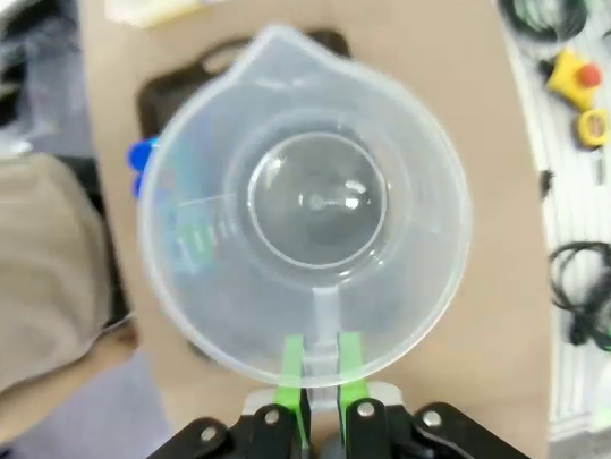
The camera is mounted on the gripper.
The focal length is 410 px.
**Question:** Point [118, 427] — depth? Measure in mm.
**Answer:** approx. 1681 mm

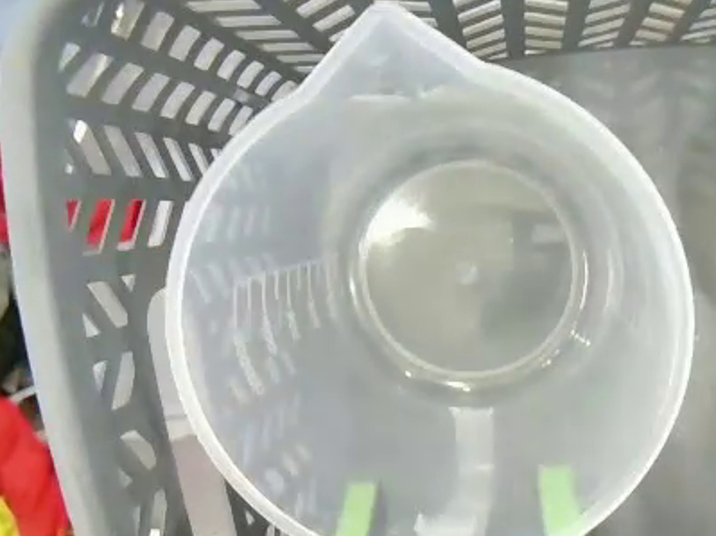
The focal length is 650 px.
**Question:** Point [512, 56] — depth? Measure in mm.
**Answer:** approx. 205 mm

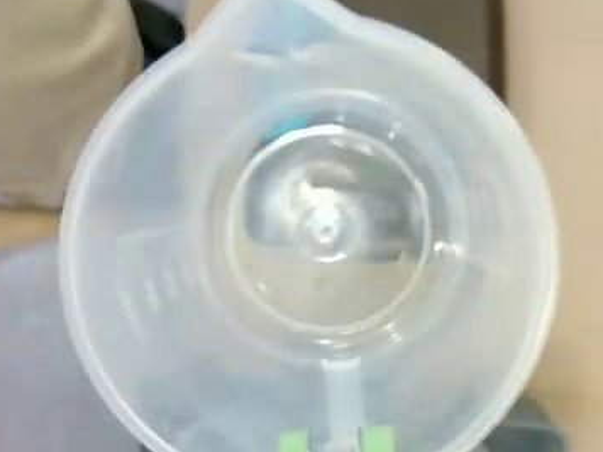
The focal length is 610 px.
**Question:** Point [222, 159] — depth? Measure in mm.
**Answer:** approx. 153 mm

